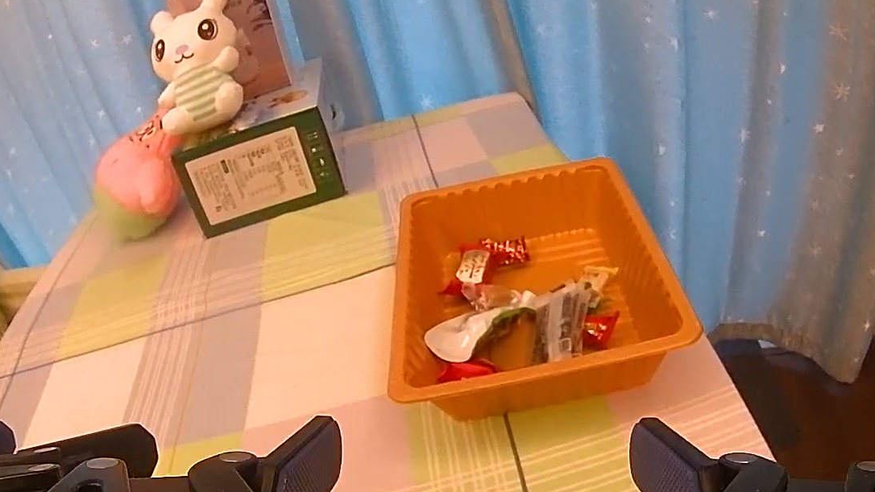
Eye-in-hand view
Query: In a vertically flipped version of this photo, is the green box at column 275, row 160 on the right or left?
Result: left
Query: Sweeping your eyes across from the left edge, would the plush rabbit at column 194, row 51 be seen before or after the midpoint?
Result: before
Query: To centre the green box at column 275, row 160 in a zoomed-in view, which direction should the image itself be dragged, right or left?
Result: right
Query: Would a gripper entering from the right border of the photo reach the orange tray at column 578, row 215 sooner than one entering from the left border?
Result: yes
